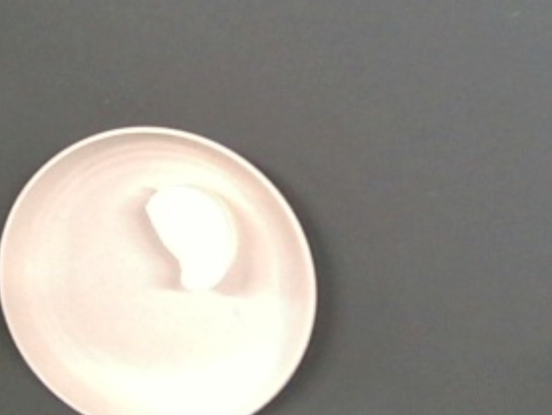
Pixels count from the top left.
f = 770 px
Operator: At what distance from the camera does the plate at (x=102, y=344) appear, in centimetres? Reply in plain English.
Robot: In camera coordinates, the plate at (x=102, y=344) has a depth of 49.0 cm.
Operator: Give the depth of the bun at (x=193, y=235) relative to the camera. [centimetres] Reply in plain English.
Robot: The camera's distance to the bun at (x=193, y=235) comes out to 44.1 cm.
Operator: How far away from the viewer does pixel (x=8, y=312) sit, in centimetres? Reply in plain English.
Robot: The distance from the camera to pixel (x=8, y=312) is 47.2 cm.
